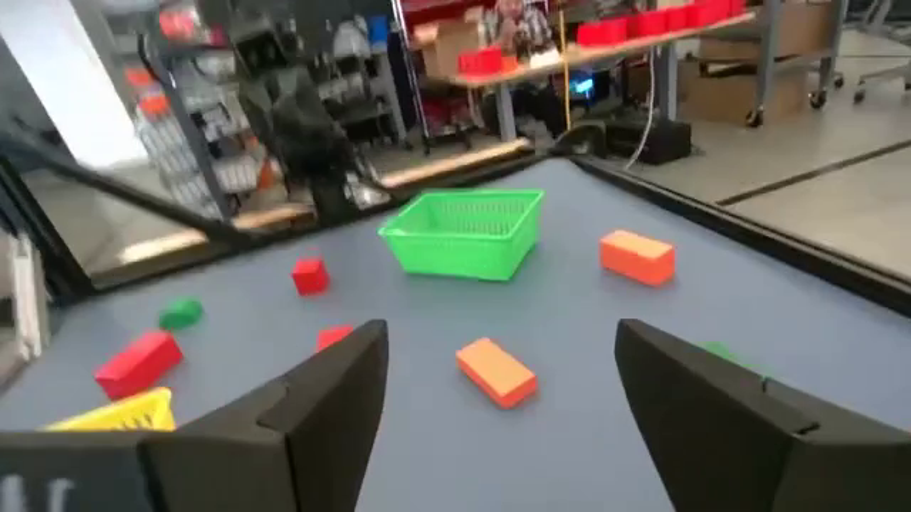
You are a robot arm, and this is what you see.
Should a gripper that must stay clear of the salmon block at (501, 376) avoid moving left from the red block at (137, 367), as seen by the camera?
No.
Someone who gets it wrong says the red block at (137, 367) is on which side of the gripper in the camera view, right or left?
Right.
